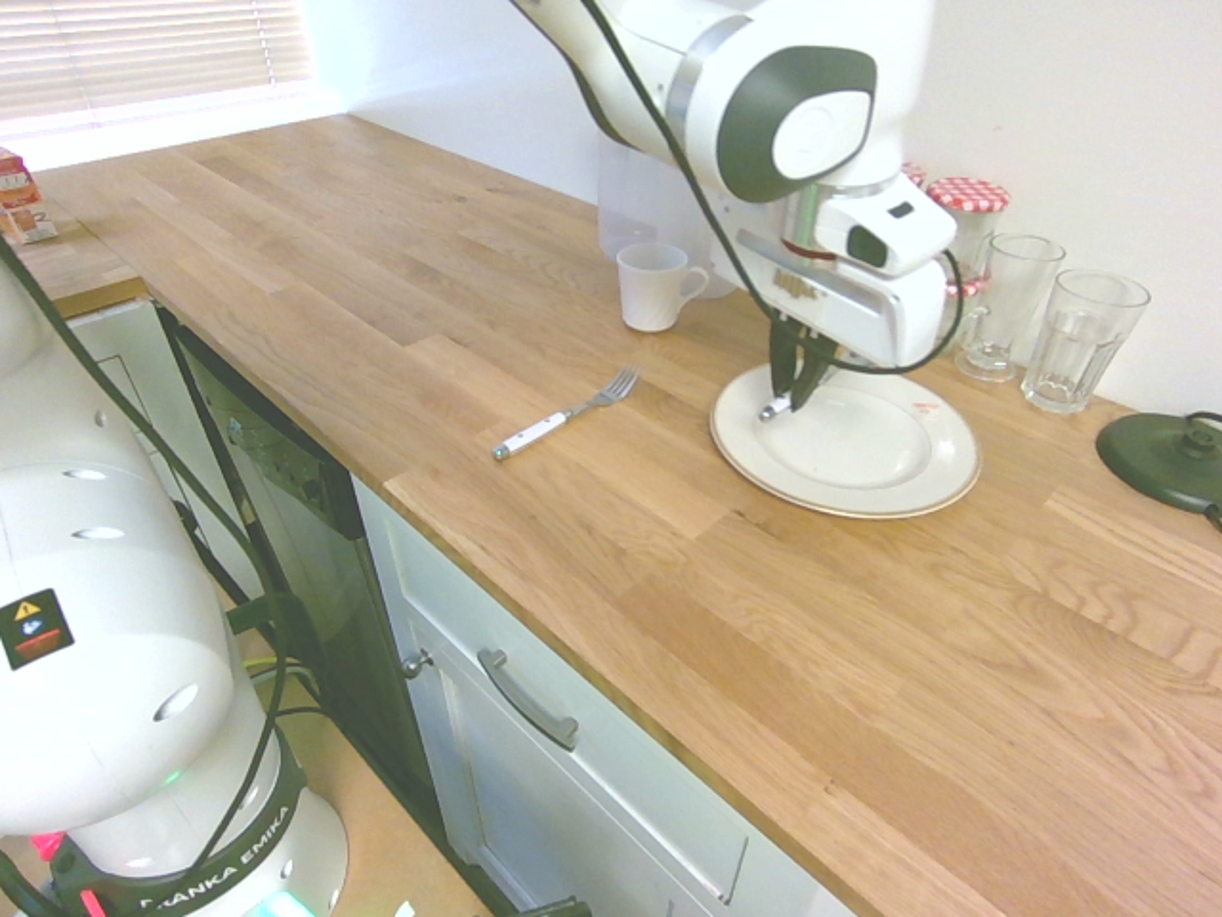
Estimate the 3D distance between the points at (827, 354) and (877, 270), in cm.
12.1
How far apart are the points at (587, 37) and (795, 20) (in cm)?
12.1
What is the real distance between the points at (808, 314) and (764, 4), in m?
0.228
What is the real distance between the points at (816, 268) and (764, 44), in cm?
19.4
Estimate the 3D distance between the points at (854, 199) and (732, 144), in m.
0.126
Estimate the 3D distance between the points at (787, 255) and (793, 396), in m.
0.128
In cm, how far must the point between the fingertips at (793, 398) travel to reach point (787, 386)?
1.4
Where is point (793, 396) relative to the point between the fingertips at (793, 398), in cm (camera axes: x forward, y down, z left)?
-1.8, 0.0, 0.4
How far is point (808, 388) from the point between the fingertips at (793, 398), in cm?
2.8
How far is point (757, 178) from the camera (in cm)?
41.8
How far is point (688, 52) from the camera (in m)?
0.413
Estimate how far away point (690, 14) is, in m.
0.425
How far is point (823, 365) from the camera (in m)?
0.623
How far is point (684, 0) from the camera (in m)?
0.437
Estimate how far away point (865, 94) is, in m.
0.412
